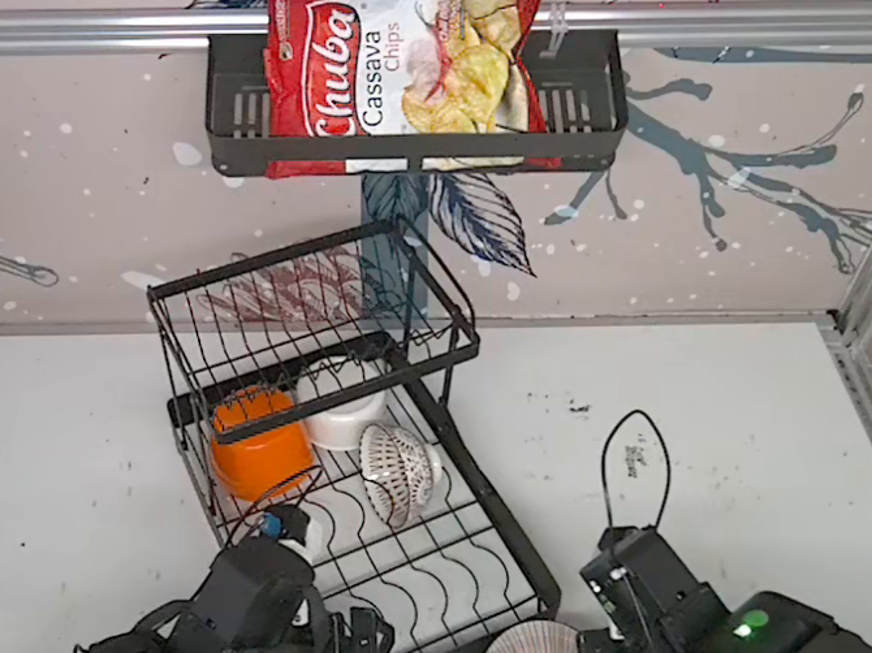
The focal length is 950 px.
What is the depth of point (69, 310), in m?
1.237
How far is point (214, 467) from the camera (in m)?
1.040
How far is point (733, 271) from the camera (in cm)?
122.0
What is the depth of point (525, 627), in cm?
88.5
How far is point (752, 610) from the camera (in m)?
0.615
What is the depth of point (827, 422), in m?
1.133
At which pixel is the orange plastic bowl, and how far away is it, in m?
(260, 445), 0.993 m
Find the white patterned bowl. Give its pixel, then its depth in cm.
(404, 470), 95.2 cm
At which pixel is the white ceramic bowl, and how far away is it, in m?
(349, 424), 1.049 m
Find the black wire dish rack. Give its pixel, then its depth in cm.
(306, 405), 82.5 cm
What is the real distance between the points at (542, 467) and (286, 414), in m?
0.389
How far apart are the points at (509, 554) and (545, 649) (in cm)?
12.3
